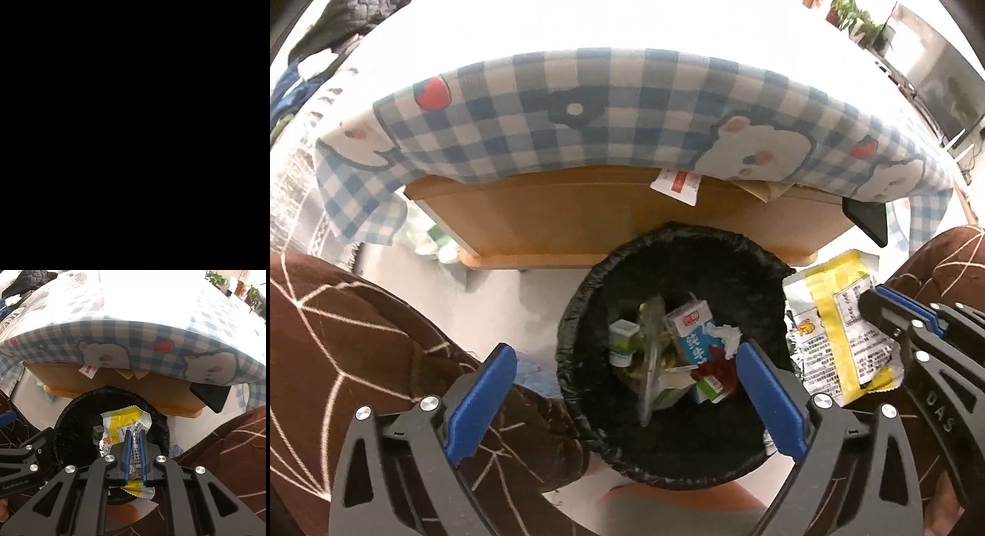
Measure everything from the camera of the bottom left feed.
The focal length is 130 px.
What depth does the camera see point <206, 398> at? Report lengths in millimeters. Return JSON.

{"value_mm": 197}

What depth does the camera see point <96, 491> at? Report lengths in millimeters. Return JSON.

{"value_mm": 47}

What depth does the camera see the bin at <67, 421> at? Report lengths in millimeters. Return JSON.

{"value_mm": 300}

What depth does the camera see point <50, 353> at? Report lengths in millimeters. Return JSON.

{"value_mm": 172}

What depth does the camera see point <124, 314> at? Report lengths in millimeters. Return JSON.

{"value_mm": 114}

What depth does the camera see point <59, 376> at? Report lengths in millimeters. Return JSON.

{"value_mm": 297}

